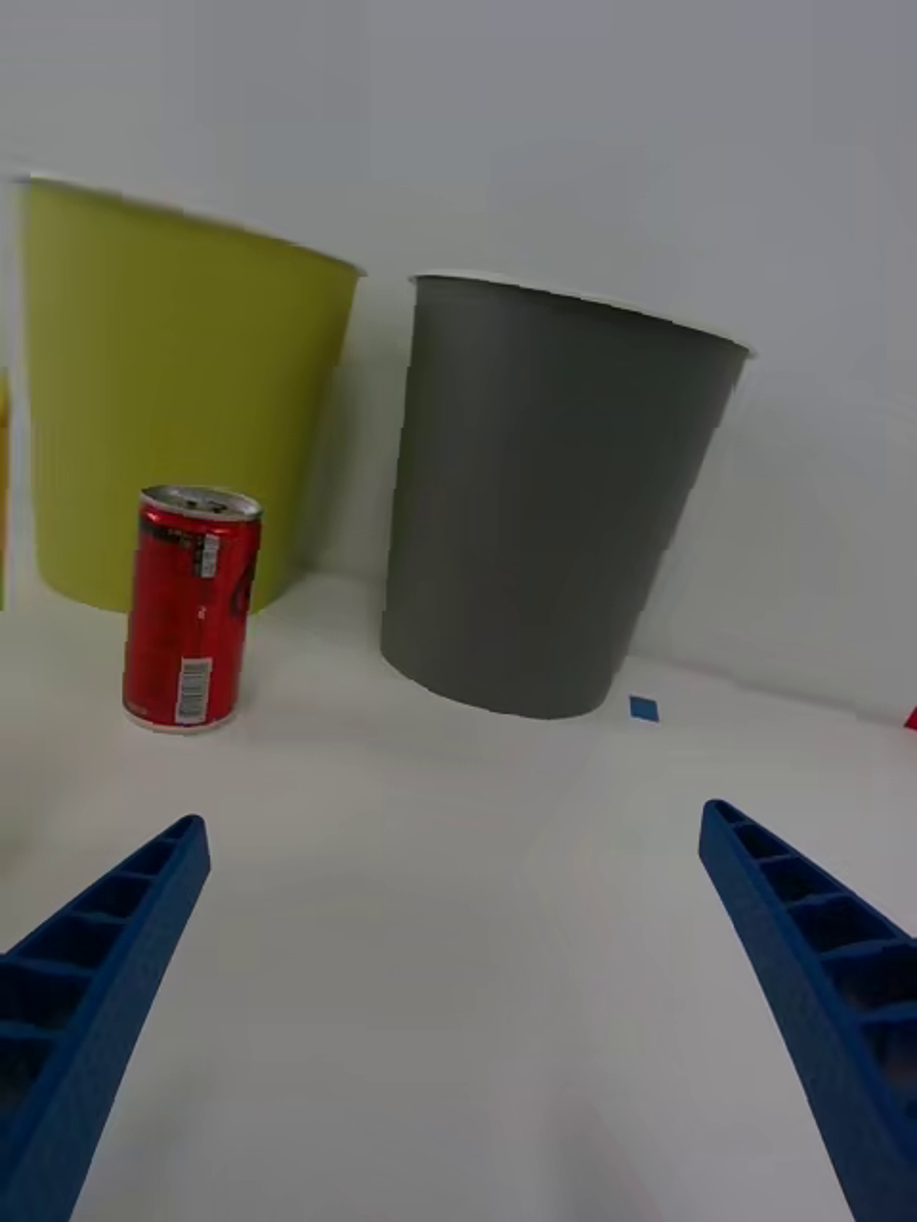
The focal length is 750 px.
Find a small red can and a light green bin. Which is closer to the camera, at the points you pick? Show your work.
Small red can: at (188, 606), depth ≈ 31.9 cm
Light green bin: at (161, 422), depth ≈ 41.5 cm
Compare the depths: 31.9 < 41.5
Closer: small red can
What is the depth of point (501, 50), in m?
0.479
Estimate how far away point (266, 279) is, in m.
0.399
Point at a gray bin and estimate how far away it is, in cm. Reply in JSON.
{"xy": [545, 506], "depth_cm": 39.5}
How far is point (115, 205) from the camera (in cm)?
36.7
